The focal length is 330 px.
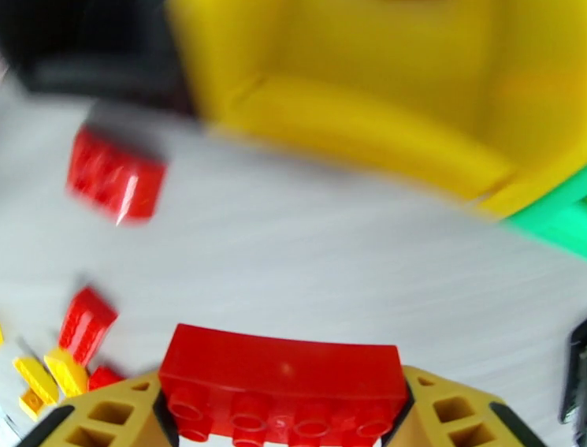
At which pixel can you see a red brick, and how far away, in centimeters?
[282,374], 7.4 centimeters

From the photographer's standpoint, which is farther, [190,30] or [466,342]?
[466,342]

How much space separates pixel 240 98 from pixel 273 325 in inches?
5.01

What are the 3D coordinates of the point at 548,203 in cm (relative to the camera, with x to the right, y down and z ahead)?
(9.3, -0.7, 9.2)

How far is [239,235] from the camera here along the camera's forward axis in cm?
16.5

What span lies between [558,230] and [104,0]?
24.9cm

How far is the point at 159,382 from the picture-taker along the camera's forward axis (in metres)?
0.07

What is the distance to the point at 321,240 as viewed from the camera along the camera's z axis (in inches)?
6.32

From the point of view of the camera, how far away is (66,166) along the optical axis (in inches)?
6.52

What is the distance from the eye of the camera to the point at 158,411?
0.06 m

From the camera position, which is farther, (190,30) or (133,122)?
(133,122)

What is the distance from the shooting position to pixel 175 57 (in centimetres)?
9.5

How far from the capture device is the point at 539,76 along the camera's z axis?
0.272ft

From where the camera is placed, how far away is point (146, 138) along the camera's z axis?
15.4 centimetres

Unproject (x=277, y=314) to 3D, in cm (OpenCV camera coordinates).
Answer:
(-0.9, 5.0, 17.8)

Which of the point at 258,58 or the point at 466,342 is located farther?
the point at 466,342

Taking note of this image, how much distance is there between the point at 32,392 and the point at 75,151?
14.05 inches

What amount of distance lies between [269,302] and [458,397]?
0.403ft

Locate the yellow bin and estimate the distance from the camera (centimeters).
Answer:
[382,79], 12.8 centimeters
